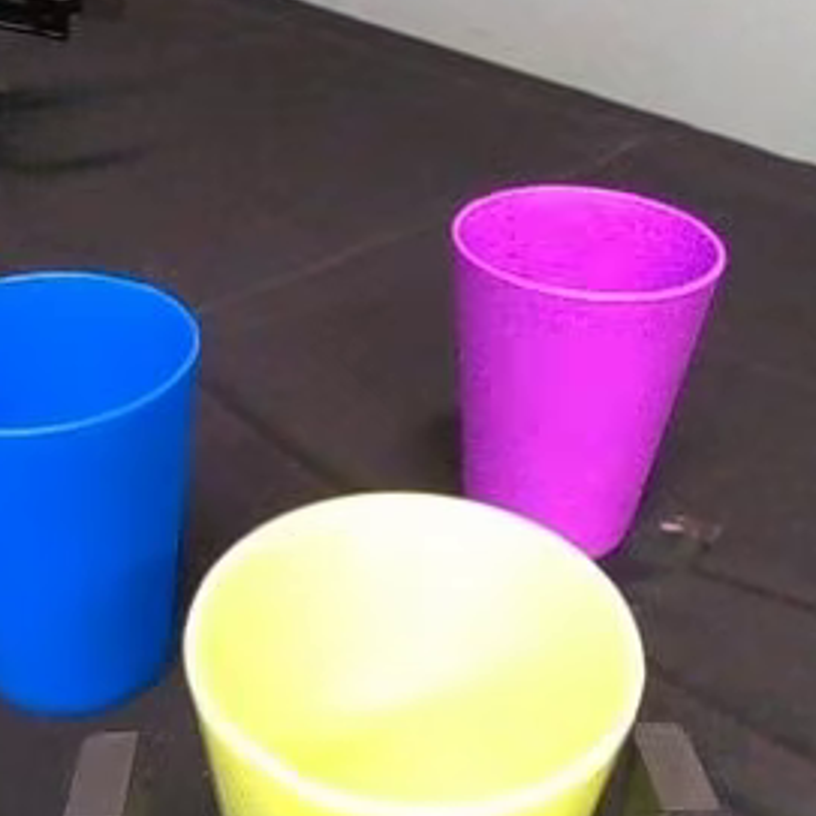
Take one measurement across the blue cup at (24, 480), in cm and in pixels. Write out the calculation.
True size ~ 9.3 cm
Endpoints: (5, 697), (43, 274)
Apparent size = sqrt((43 - 5)**2 + (697 - 274)**2) = 425 px
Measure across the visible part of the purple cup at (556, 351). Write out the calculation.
True size ~ 5.4 cm
Endpoints: (458, 316), (676, 395)
Apparent size = sqrt((676 - 458)**2 + (395 - 316)**2) = 232 px
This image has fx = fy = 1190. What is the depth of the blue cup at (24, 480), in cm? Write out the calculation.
Depth = focal length * true size / apparent size = 1190 * 9.3 / 425 = 26.0 cm
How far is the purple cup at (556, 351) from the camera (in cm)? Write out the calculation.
Depth = focal length * true size / apparent size = 1190 * 5.4 / 232 = 27.7 cm
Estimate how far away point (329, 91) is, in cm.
63.3
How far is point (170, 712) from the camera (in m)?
0.261
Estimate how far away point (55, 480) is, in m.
0.215
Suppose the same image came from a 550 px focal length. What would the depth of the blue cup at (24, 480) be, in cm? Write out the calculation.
Depth = focal length * true size / apparent size = 550 * 9.3 / 425 = 12.0 cm
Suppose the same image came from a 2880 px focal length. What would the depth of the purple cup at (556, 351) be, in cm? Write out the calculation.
Depth = focal length * true size / apparent size = 2880 * 5.4 / 232 = 67.0 cm
